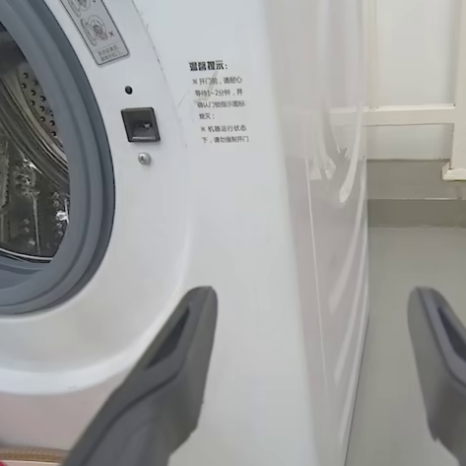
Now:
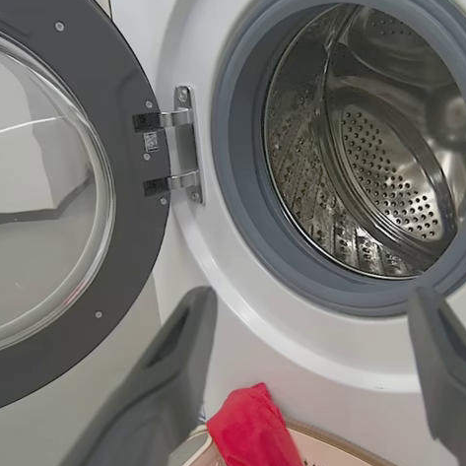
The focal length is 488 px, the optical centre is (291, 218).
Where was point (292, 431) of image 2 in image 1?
[9, 462]
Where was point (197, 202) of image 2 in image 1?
out of view
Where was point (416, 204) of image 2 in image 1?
hidden
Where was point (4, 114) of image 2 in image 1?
out of view
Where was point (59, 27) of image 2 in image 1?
out of view
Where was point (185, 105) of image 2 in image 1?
out of view
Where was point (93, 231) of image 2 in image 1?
out of view
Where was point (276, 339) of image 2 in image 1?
out of view
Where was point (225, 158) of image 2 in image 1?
out of view
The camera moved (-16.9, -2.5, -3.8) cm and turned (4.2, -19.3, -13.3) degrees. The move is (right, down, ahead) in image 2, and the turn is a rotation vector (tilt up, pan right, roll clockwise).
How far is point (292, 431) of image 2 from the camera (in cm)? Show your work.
Same point in image 1: (9, 462)
Lens distortion: too large to triangulate
Estimated depth ≈ 58.0 cm
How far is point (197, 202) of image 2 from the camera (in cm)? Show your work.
Same point in image 1: out of view, so can't triangulate
Estimated depth ≈ 59.5 cm
